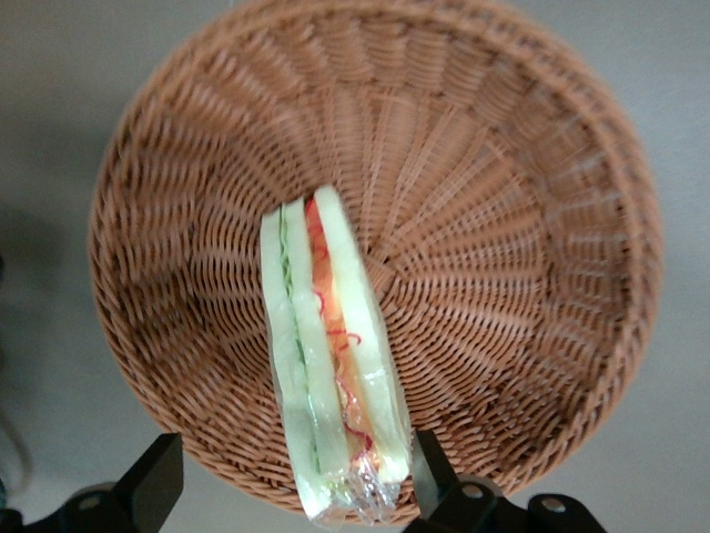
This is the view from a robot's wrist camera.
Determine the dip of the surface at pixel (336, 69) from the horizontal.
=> around 52°
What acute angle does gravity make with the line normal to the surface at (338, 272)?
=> around 38°
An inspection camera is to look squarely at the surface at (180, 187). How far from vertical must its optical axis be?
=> around 58°
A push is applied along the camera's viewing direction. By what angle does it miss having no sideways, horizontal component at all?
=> around 16°
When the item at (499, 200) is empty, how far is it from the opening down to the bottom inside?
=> around 4 cm
